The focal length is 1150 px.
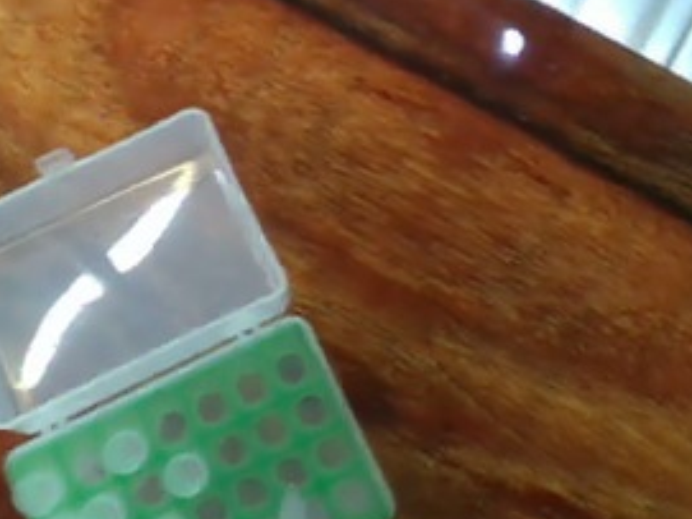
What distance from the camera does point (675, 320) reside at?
1.395 ft

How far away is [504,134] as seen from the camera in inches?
16.90

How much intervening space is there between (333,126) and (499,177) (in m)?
0.064

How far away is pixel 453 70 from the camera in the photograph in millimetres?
431

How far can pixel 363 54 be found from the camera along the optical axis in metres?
0.431

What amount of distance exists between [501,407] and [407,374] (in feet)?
0.119

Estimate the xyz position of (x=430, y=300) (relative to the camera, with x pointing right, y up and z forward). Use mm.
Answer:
(31, -15, 422)

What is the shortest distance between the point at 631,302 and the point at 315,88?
0.141 metres

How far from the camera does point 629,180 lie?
43.0cm

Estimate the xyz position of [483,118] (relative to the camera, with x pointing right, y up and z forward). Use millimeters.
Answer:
(51, 52, 430)

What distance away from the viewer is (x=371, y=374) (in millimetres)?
417

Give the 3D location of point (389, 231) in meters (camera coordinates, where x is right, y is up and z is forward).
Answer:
(0.016, 0.010, 0.424)

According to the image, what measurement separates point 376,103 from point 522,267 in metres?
0.081

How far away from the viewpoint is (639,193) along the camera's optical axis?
16.90 inches

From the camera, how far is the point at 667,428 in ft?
1.385

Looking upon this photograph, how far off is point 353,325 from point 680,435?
12.5 centimetres

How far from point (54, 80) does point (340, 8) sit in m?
0.110

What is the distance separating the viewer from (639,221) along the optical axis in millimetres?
428
